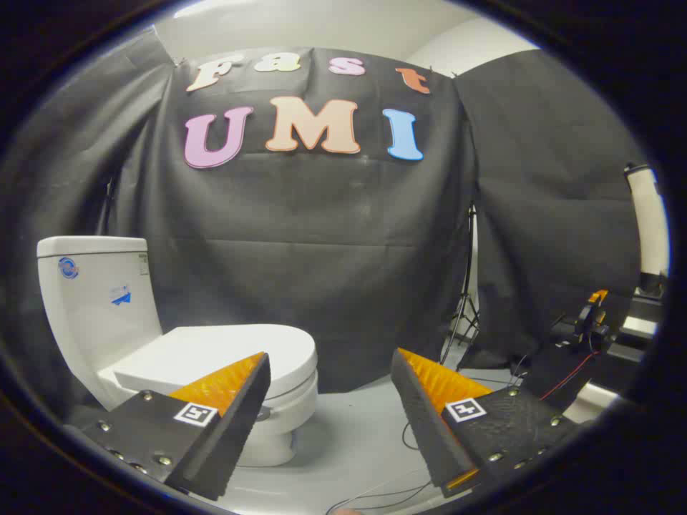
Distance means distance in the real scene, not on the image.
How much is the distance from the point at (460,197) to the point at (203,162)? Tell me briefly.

About 115.7 cm apart.

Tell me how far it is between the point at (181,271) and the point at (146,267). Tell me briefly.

It comes to 25.1 cm.

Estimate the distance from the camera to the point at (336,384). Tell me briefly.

The camera is 91.7 cm from the point at (336,384).

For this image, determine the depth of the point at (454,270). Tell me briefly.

The depth is 103.0 cm.

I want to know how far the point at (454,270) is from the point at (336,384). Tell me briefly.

The distance is about 81.5 cm.

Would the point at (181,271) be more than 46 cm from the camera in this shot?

yes

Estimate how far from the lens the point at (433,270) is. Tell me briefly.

It's 96.7 cm away.

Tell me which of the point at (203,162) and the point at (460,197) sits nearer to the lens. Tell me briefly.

The point at (203,162), it seems.

